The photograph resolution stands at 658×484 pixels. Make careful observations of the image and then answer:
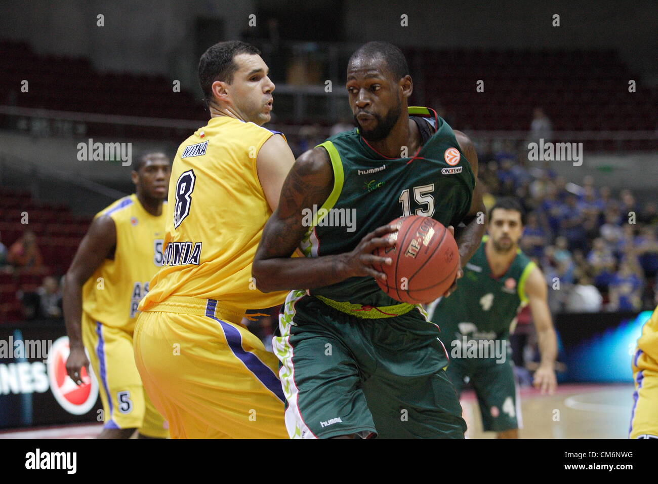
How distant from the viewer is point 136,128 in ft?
47.3

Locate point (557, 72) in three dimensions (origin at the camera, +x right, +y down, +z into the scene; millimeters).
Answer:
(6087, -4520, 19594)

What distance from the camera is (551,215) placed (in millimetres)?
13898

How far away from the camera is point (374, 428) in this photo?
111 inches

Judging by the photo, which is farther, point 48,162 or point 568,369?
point 48,162

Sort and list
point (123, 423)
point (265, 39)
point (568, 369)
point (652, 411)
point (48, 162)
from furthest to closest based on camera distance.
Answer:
point (265, 39)
point (48, 162)
point (568, 369)
point (123, 423)
point (652, 411)

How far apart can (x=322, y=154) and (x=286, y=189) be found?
205 millimetres

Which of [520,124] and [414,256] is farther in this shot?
[520,124]

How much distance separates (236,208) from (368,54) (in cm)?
87

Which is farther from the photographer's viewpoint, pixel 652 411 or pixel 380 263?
pixel 652 411

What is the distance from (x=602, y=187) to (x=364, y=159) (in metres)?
14.9

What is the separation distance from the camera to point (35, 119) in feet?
45.5

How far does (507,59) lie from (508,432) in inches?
638

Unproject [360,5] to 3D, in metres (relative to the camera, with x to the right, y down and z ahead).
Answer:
(0.83, -6.24, 19.34)

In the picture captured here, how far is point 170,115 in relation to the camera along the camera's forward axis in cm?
1596

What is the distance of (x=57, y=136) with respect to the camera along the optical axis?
13.8 m

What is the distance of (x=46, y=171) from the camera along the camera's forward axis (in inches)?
523

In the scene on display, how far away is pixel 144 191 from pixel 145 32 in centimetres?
1376

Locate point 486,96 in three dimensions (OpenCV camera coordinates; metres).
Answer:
(4.00, -3.70, 18.67)

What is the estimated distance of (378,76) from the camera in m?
2.92

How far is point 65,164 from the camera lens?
13.9 metres

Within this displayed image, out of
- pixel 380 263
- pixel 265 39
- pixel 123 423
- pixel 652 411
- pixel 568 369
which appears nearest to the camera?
pixel 380 263

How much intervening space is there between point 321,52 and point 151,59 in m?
4.20
